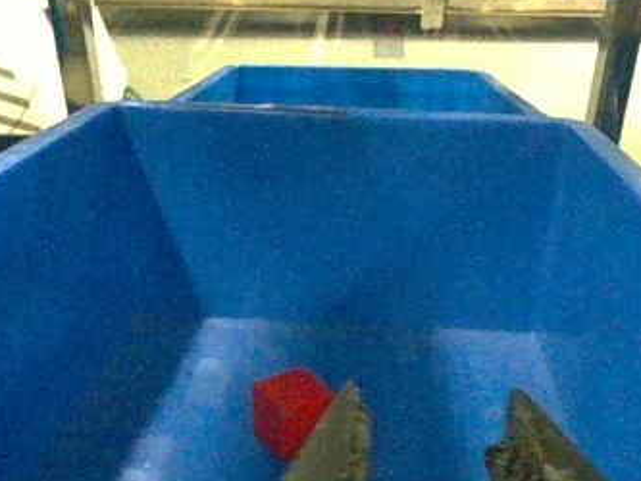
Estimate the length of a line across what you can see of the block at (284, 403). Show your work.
Actual span ≈ 5.1 cm
Edge pixels: (259, 442), (308, 370)
Span in pixels = sqrt((308 - 259)^2 + (442 - 370)^2) = 87 px
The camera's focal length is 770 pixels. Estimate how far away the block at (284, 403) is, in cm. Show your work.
Distance from the camera = focal length * actual span / span in pixels = 770 * 5.1 / 87 = 45.1 cm
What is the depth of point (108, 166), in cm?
52.6
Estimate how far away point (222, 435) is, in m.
0.47
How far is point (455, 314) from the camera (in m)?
0.59
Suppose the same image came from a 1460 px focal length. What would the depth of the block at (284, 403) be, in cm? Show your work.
Distance from the camera = focal length * actual span / span in pixels = 1460 * 5.1 / 87 = 85.6 cm
